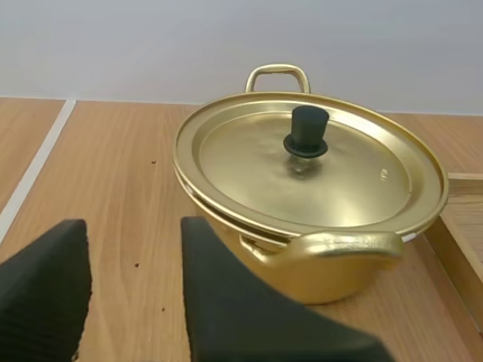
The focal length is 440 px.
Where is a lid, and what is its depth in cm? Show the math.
Pixel: (284, 169)
Edges: (201, 108), (420, 230)
Apparent size = √((420 − 201)² + (230 − 108)²) = 251 px
Real size ≈ 16.6 cm
Depth = focal length × real size / apparent size = 440 × 16.6 / 251 = 29.1 cm
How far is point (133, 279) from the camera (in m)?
0.288
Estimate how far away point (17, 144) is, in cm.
42.9
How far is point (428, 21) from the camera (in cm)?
43.2
